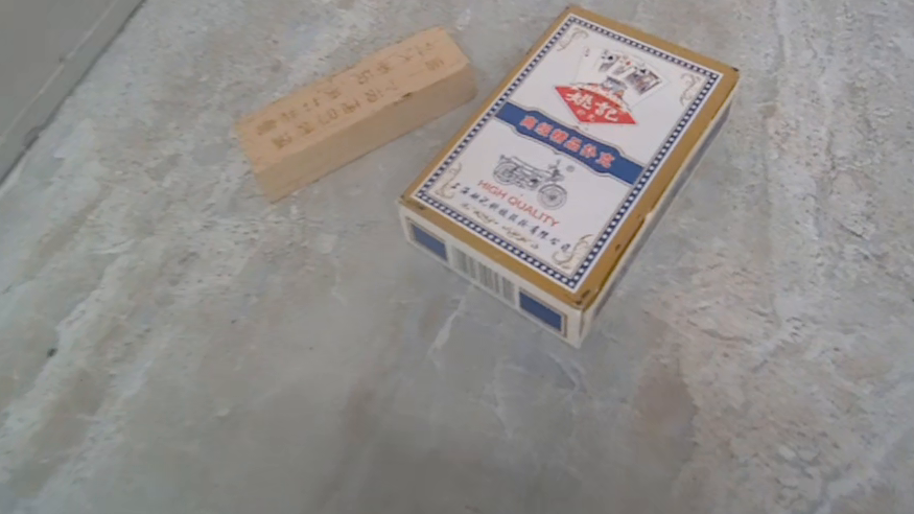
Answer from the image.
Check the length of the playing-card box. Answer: 3.3 inches
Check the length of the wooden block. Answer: 2.8 inches
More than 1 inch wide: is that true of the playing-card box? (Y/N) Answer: Y
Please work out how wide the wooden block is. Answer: 1.1 inches
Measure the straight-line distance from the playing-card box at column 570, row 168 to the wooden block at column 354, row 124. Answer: 2.7 inches
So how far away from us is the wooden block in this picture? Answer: 8.3 inches
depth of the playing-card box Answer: 7.3 inches
